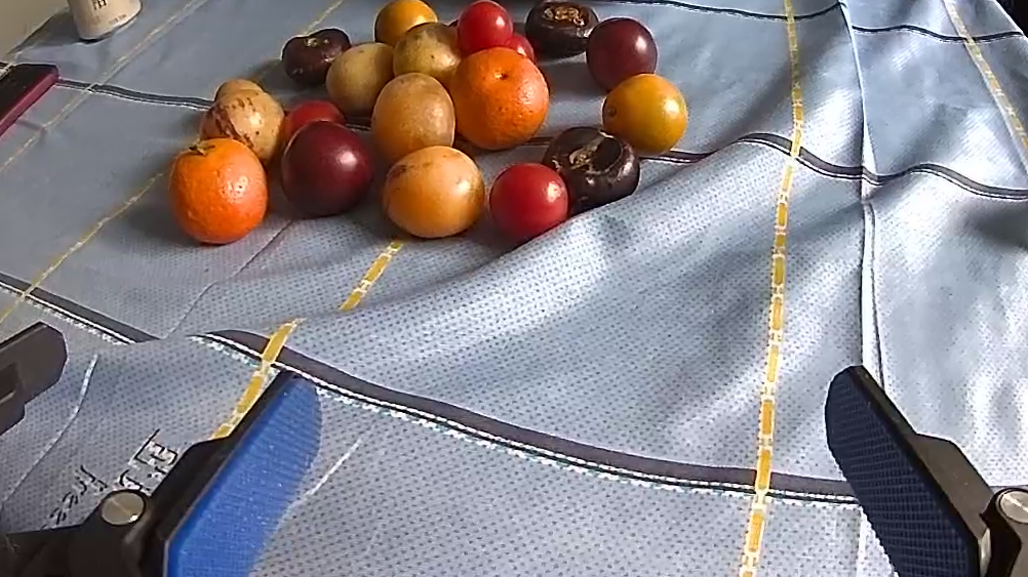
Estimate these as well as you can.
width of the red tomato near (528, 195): 31 millimetres.
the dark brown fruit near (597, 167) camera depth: 258 millimetres.
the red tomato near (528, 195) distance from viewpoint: 240 millimetres.
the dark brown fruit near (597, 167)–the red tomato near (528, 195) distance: 34 millimetres.
